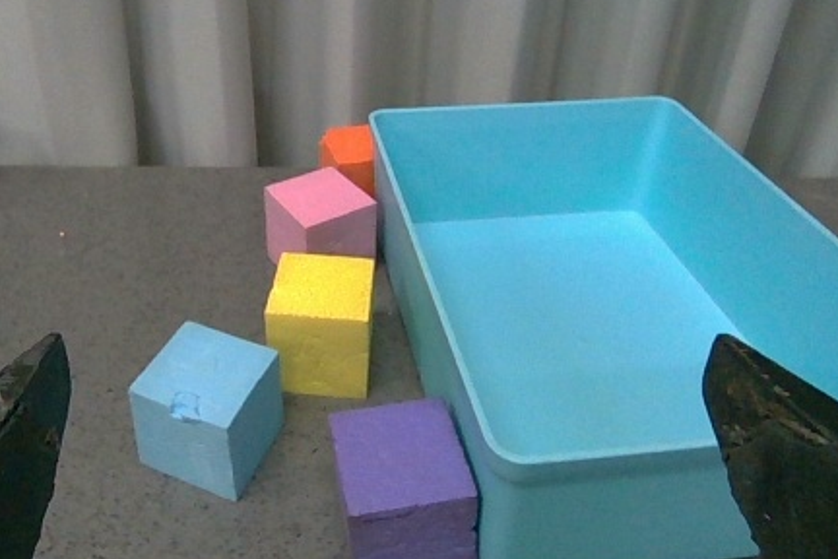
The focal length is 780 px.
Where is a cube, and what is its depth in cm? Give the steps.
Location: (206, 396)
Opposite edges: (176, 478), (234, 338)
Size in the image = sqrt((234 - 176)**2 + (478 - 338)**2) = 152 px
Actual size ~ 8.0 cm
Depth = focal length * actual size / size in the image = 780 * 8.0 / 152 = 41.1 cm
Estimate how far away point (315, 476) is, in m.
0.421
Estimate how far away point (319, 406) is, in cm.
46.4
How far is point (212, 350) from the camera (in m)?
0.425
